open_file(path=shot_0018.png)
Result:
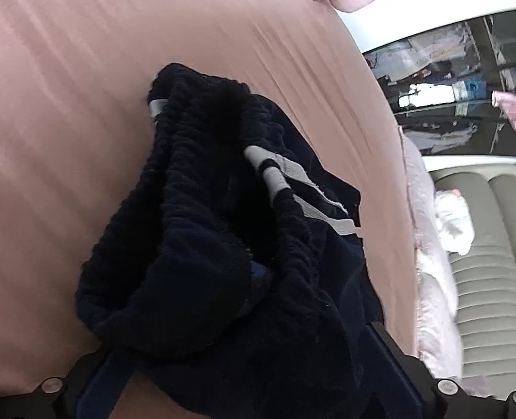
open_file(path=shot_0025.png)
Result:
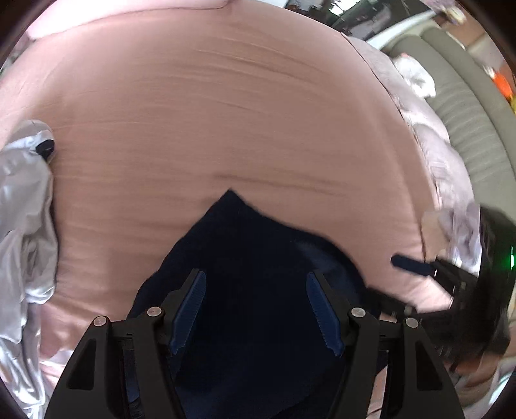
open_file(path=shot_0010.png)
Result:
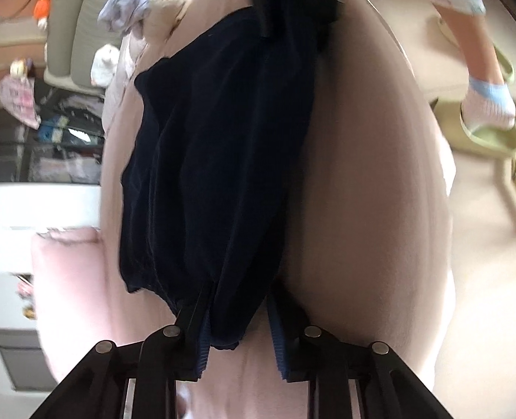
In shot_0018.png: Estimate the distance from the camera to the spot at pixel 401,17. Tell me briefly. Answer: Depth: 53.2 inches.
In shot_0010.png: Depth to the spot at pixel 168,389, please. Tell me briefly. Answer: Looks like 1.8 inches.
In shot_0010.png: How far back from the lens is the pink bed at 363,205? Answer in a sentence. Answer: The depth is 3.4 inches.
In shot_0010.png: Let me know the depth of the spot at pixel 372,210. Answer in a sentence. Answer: The depth is 3.3 inches.
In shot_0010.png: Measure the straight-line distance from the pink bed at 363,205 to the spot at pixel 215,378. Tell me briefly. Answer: approx 6.7 inches
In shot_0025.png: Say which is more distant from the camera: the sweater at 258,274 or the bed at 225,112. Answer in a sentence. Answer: I'd go with the bed.
